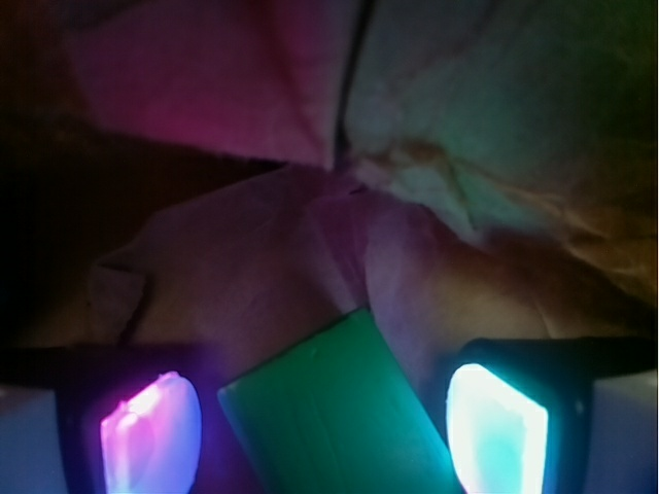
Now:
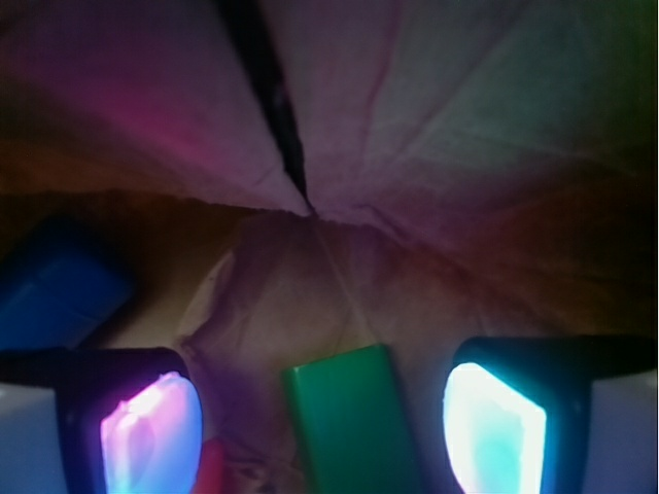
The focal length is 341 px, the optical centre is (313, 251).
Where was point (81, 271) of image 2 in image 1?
out of view
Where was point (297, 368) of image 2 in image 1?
moved
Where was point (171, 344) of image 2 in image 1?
hidden
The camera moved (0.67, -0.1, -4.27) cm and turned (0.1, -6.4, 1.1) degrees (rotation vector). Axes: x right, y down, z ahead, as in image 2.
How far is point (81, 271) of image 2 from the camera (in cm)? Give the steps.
In image 1: out of view, so can't triangulate
Depth by eye ≈ 8.9 cm
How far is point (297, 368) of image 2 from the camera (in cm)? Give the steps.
In image 1: it moved, so can't triangulate
Depth by eye ≈ 9.2 cm
